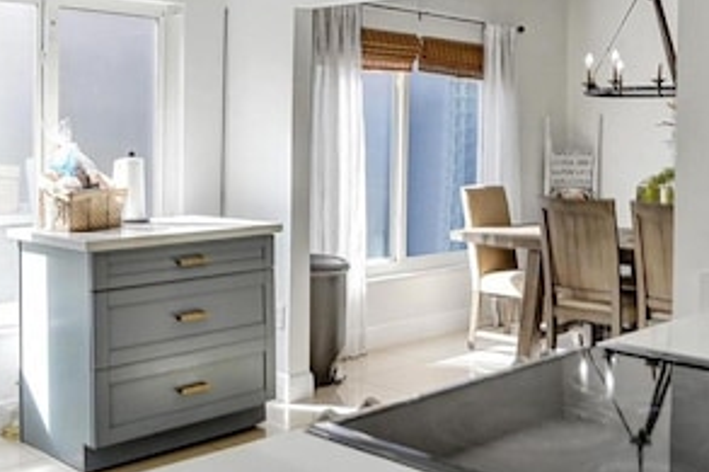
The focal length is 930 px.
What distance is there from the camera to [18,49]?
3.91 m

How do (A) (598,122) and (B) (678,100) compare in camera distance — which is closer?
(B) (678,100)

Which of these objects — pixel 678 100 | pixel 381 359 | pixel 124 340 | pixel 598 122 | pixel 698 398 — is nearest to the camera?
pixel 698 398

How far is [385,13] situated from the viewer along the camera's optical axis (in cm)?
527

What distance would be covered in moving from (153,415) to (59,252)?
0.71m

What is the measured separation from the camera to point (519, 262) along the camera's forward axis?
5.53 meters

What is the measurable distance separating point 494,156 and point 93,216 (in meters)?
3.08

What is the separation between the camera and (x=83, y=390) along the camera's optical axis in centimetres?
349

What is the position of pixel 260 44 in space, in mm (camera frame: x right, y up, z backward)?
(-442, 899, -4318)

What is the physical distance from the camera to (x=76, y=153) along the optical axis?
371 cm

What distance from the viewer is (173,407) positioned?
12.2 feet

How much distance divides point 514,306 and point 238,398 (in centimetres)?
240

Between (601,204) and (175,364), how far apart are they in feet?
6.44

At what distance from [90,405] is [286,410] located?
109cm

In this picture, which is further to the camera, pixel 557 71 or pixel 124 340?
pixel 557 71

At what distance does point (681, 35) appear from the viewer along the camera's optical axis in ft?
7.20

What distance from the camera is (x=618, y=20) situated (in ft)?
20.3

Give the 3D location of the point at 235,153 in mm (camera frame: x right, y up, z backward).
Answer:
(-570, 402, -4497)

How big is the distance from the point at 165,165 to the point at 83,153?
0.43 metres

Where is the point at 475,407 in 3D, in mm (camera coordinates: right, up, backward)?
(188, -262, -1467)

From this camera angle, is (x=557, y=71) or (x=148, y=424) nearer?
(x=148, y=424)

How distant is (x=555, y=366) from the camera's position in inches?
67.1

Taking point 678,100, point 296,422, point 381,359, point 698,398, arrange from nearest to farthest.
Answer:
point 698,398, point 678,100, point 296,422, point 381,359
